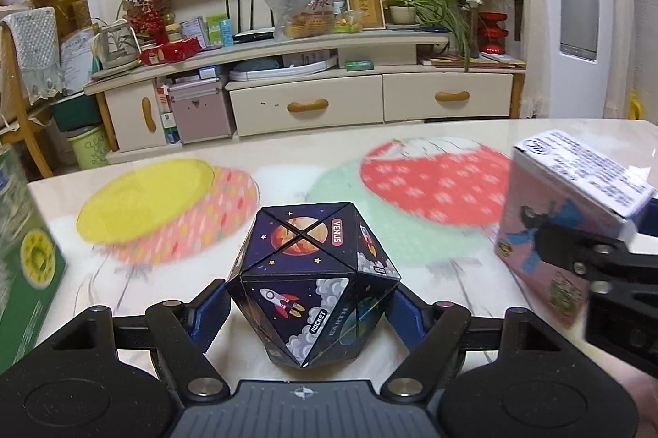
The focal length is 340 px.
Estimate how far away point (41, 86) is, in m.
0.984
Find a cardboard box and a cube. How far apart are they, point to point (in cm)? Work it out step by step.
Cardboard box: at (561, 182), depth ≈ 12.1 cm
Cube: at (314, 281), depth ≈ 11.2 cm
Offset across the image ≈ 11.5 cm
Depth offset = 12.1 - 11.2 = 0.9 cm
Total distance = √(offset across the image² + depth offset²) = √(11.5² + 0.9²) = 11.5 cm
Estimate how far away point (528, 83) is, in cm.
102.9
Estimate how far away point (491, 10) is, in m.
1.094
